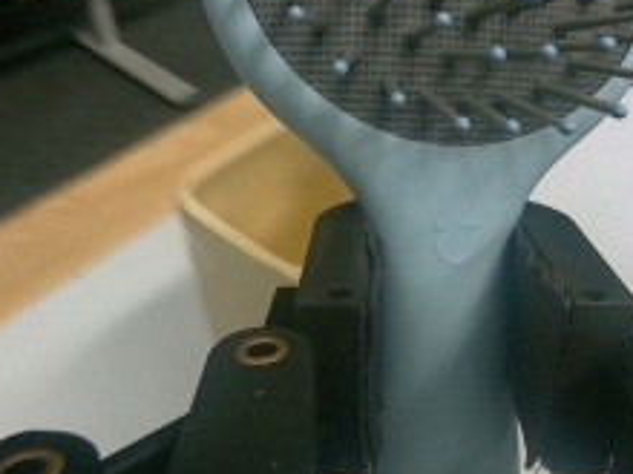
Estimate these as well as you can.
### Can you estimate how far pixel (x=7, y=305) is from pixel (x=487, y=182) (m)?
The distance from pixel (x=487, y=182) to pixel (x=7, y=305) is 0.362m.

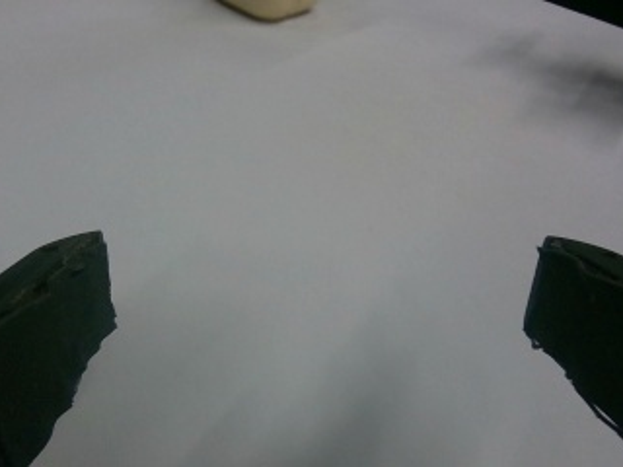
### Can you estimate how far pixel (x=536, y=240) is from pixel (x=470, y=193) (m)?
The distance from pixel (x=470, y=193) to pixel (x=536, y=240) is 0.042m.

